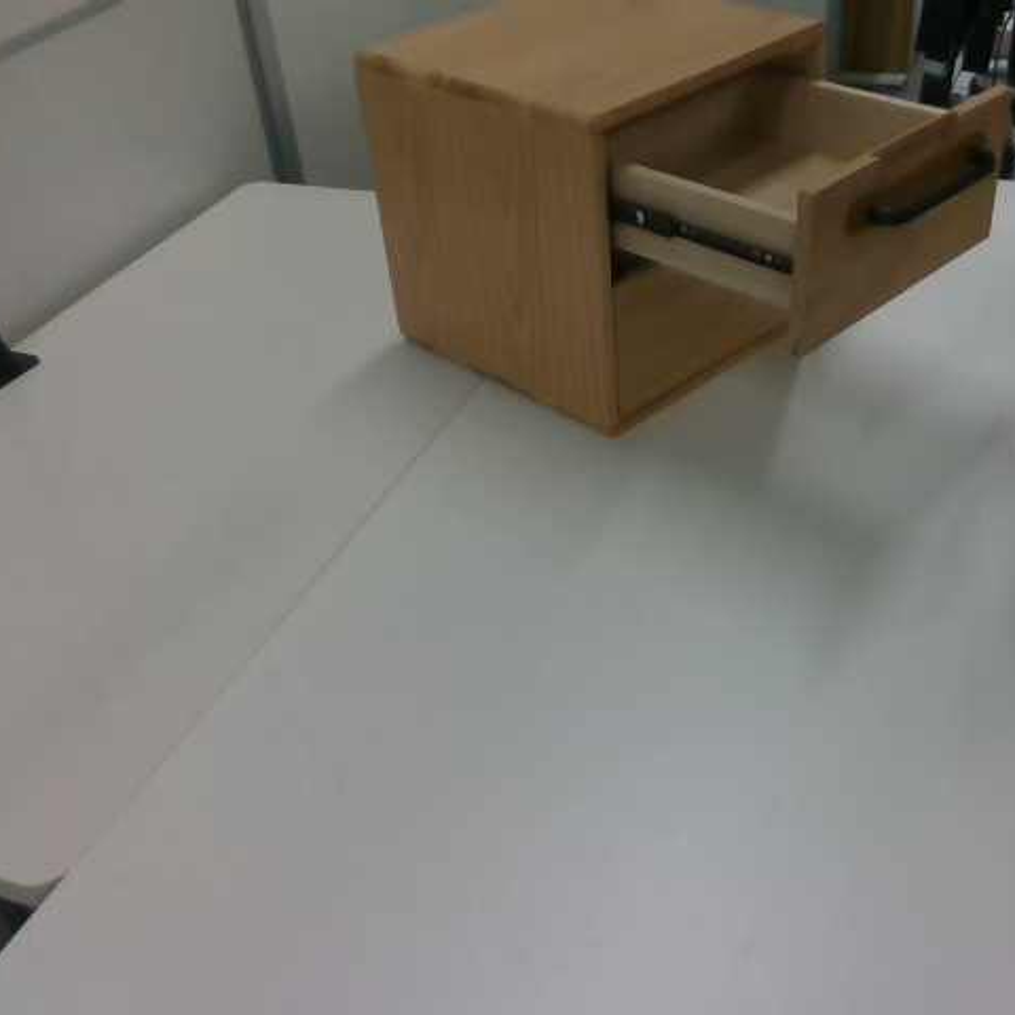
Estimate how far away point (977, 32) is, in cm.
104.2
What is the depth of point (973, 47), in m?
1.05
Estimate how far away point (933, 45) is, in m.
0.95
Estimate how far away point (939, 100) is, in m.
0.99
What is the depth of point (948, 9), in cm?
93.3
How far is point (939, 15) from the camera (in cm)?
93.8
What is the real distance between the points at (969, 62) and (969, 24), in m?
0.10
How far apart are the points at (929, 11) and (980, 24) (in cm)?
12.2
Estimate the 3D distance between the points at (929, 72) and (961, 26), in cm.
3.9
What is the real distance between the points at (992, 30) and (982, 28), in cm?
0.9
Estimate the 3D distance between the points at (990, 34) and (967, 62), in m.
0.03
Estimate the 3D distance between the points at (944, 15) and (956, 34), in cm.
3.0
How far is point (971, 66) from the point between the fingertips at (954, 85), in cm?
4.4
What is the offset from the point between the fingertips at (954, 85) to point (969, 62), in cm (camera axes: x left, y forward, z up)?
-2.0, 2.8, 2.8
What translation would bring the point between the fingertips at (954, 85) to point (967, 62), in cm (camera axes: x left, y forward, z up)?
-1.9, 2.9, 2.8
